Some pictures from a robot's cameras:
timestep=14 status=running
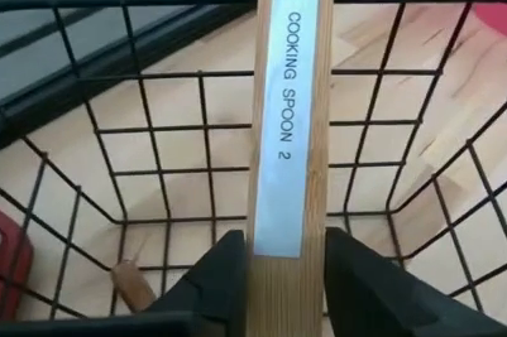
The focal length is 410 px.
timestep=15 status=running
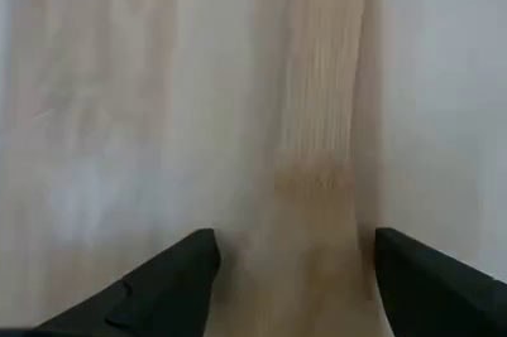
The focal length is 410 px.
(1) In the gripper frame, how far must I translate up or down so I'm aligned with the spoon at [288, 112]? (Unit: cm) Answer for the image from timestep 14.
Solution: Up by 3.5 centimeters
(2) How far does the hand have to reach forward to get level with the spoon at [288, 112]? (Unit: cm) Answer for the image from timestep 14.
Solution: 0.7 centimeters
